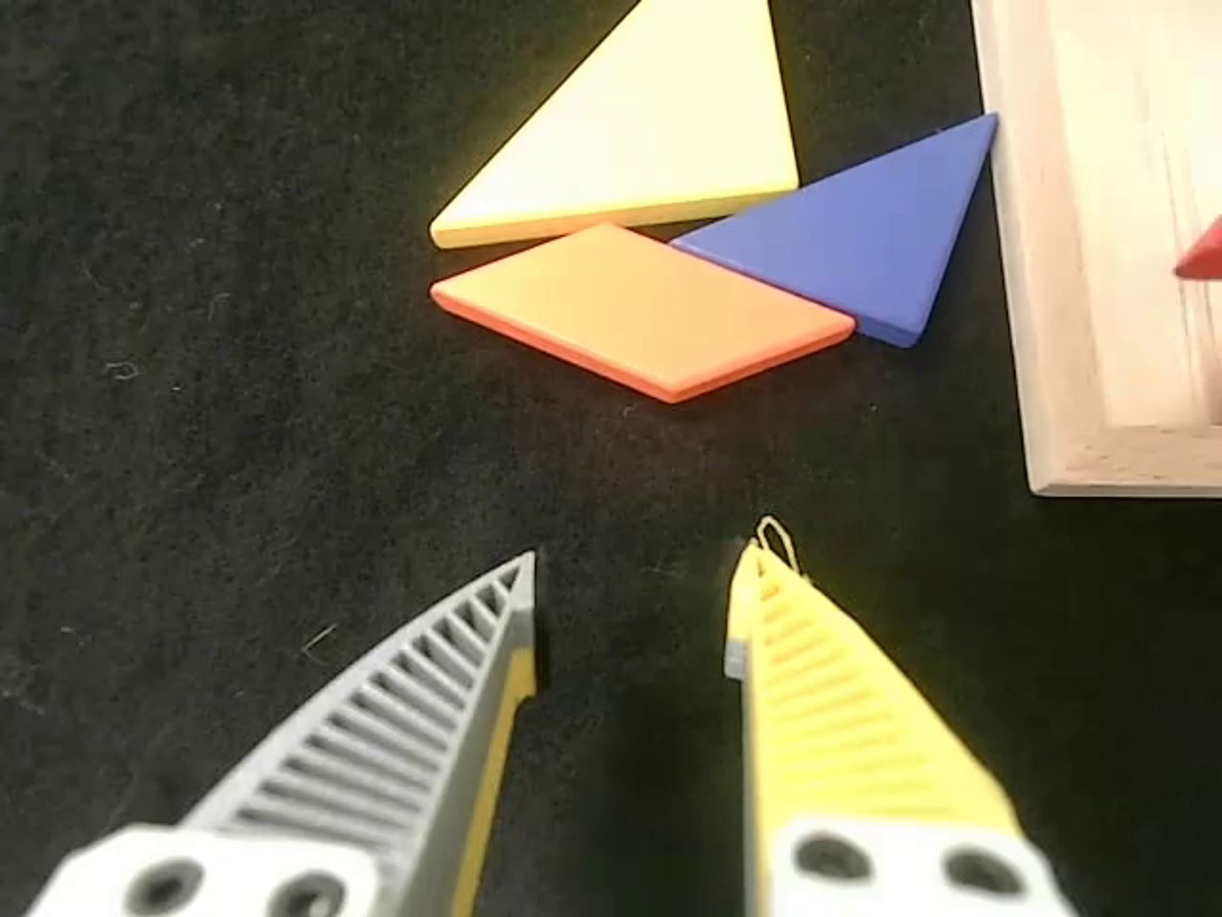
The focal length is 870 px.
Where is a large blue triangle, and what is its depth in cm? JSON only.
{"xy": [860, 239], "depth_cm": 15.6}
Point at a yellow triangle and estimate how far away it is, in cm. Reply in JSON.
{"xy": [669, 128], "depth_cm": 16.4}
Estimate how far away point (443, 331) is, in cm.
16.2
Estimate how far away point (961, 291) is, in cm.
15.7
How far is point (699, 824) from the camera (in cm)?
13.8
